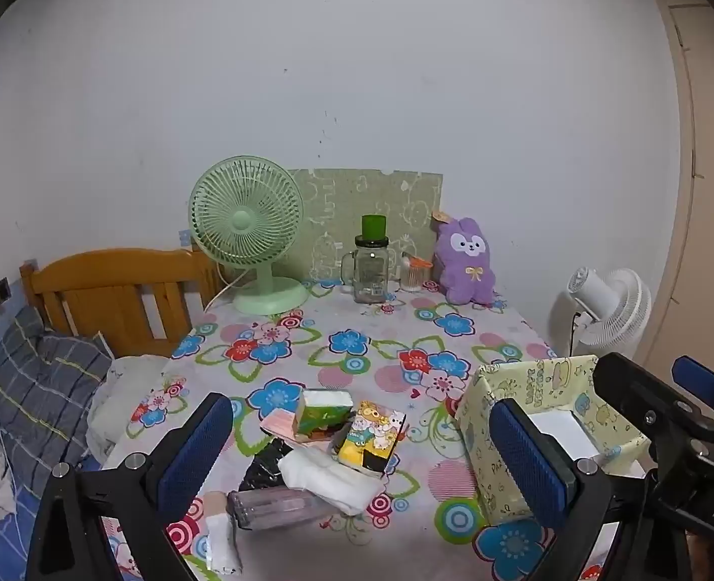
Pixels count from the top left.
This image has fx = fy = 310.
### Which is nearest the camera out of the spot at (431, 486) and the spot at (281, 380)?
The spot at (431, 486) is the nearer one.

### How far is the spot at (281, 380) away from the spot seen at (357, 348) in centimetres?
I'd say 14.3 centimetres.

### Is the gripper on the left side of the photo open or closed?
Open

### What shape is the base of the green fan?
The base of the green fan is round.

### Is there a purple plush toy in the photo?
Yes, there is.

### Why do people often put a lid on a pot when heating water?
A lid traps heat and steam, so the water boils faster.

### Looking at this photo, what's the depth of the spot at (251, 190) in centimetres?
I'd say 49.0 centimetres.

### am i right that the spot seen at (357, 348) is further from camera than the spot at (350, 195)
No

